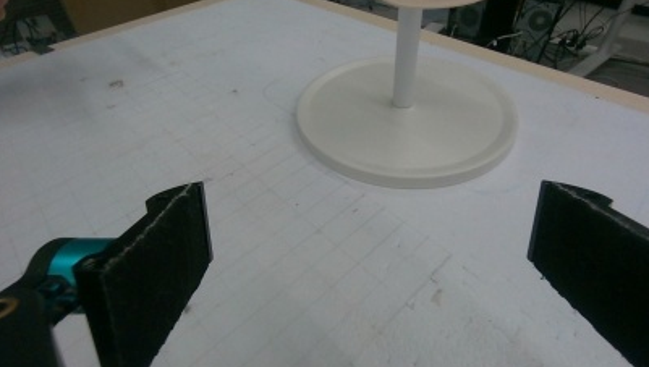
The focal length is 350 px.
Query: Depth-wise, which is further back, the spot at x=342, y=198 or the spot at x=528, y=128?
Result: the spot at x=528, y=128
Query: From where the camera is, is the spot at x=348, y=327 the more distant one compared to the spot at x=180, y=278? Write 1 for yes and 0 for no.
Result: 1
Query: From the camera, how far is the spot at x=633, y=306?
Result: around 6.4 cm
